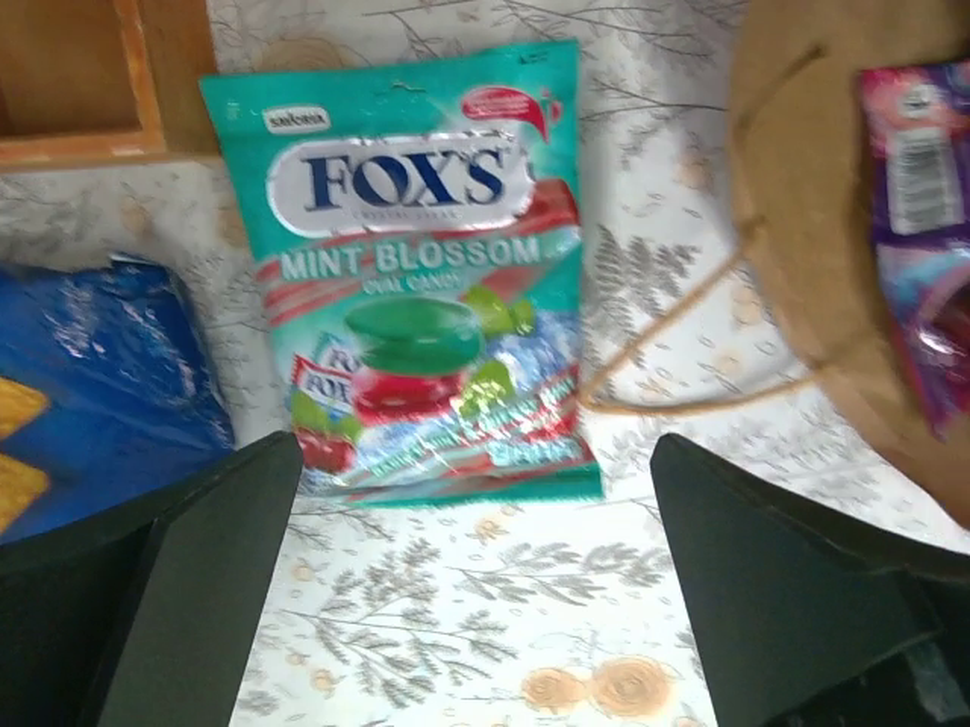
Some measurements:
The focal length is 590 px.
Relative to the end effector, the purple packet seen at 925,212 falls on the right.
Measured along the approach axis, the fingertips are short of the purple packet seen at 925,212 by 3.6 in.
